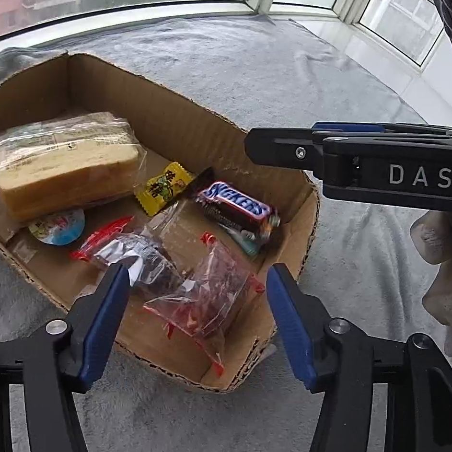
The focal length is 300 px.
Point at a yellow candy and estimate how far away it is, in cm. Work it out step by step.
Position in the image: (163, 186)
Edge pixels: (141, 207), (185, 169)
Apparent span = √((185 − 141)² + (207 − 169)²) = 58 px
Real span ≈ 4.9 cm
Distance from the camera = focal length × real span ÷ apparent span = 300 × 4.9 ÷ 58 = 25.3 cm
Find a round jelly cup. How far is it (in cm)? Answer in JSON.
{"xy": [57, 226], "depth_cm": 17.8}
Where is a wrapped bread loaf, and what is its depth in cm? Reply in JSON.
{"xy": [64, 161], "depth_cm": 17.6}
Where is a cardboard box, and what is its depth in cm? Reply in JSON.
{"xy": [184, 123], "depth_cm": 23.9}
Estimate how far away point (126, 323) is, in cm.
17.0
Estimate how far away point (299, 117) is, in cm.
37.1
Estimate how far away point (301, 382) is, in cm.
17.0
